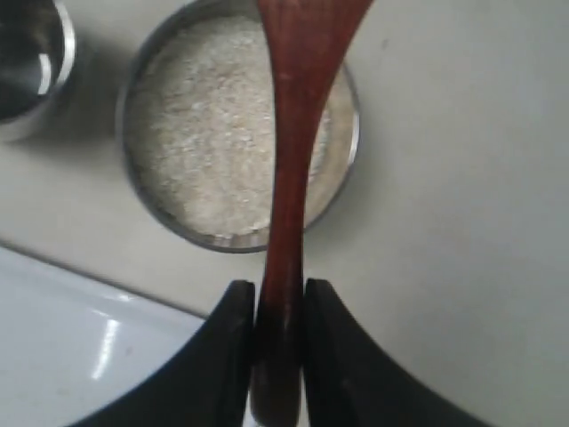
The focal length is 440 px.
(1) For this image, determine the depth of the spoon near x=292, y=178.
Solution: about 95mm
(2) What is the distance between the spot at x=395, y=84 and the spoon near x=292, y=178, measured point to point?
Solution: about 282mm
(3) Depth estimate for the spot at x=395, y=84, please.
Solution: about 350mm
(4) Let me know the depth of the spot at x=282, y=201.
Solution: about 98mm
